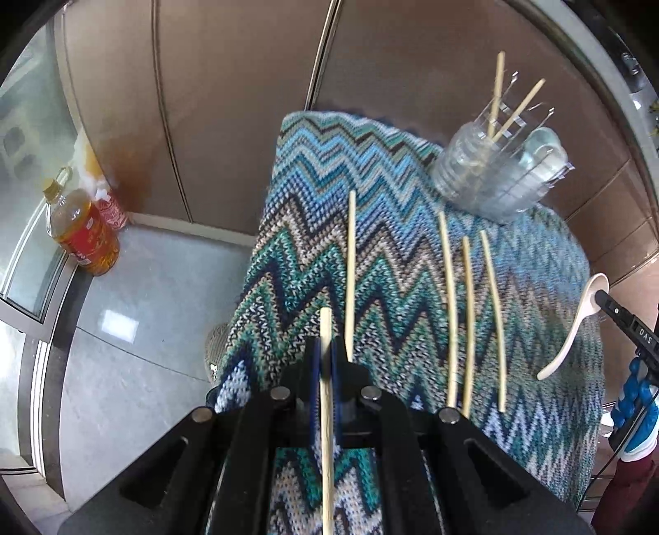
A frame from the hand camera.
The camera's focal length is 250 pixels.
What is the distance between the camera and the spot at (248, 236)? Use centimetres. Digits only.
63

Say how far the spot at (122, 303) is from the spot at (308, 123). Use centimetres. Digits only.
66

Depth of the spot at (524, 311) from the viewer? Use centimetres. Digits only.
22

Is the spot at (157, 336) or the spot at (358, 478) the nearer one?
spot at (358, 478)

